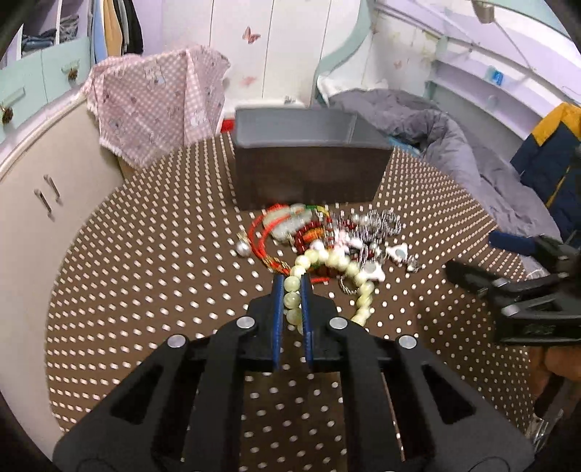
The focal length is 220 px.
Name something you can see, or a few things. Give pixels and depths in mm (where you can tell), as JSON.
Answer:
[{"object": "open dark grey box", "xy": [308, 174], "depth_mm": 190}, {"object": "pale green bead bracelet", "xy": [341, 263]}, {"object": "pink checked cloth", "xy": [156, 98], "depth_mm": 666}]

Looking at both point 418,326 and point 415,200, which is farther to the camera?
point 415,200

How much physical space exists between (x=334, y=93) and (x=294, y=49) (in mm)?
444

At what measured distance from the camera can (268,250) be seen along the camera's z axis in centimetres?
17.8

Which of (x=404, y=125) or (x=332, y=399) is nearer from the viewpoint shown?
(x=332, y=399)

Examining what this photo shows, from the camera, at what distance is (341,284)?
0.532 feet

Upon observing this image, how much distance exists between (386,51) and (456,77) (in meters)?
0.654

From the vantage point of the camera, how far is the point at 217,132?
116.5 centimetres

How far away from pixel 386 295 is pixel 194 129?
0.858m

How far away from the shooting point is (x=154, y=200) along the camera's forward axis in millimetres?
202

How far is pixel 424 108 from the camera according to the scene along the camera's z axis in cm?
121.0

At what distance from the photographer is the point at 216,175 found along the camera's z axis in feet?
0.789

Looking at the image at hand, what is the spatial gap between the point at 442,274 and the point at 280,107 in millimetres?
240

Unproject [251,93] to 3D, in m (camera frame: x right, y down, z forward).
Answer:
(-0.291, -0.950, 1.411)

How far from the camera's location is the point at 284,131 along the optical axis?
0.248 meters

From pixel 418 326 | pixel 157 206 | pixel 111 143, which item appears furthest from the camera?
pixel 111 143

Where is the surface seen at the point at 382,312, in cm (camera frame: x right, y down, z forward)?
(6.7, 6.5, 14.8)

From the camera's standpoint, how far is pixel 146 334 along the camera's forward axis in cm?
11.5
